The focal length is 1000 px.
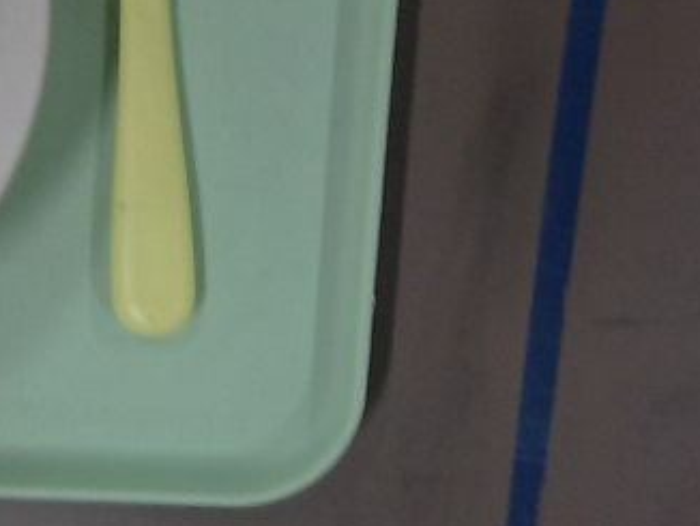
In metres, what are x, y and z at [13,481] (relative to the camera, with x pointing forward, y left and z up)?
(0.276, 0.092, -0.060)

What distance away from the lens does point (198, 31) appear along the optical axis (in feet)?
0.86

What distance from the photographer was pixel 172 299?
0.877 ft

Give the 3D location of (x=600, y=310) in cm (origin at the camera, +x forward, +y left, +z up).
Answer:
(28.1, -7.1, -1.3)

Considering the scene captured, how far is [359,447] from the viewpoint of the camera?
0.29 m

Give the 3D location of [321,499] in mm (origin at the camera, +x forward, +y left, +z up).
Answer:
(290, 8, -68)

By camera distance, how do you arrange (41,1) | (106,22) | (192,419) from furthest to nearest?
(192,419) > (106,22) > (41,1)

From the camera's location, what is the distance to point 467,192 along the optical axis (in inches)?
10.75

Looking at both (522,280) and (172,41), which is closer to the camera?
(172,41)

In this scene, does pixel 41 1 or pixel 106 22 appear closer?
pixel 41 1

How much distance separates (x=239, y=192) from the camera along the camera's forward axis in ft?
0.89

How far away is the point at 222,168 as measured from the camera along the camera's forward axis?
10.57 inches

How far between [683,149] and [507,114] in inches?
1.98

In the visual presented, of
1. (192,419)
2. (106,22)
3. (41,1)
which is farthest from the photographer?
(192,419)

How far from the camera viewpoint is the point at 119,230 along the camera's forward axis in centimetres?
26.4

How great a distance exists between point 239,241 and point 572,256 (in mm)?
93

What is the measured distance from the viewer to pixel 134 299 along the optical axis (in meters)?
0.27

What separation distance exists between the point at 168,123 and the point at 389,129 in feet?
0.19

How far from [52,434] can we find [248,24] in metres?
0.12

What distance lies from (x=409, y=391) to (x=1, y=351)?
4.46 inches

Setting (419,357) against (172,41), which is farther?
(419,357)

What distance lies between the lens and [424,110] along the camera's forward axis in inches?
10.56

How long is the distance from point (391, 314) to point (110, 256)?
0.257 feet
